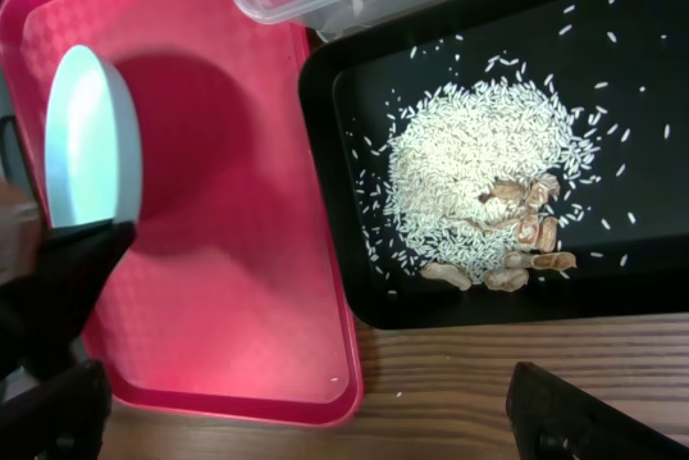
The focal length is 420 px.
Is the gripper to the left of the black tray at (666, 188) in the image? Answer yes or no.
Yes.
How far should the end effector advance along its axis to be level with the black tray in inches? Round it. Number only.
6
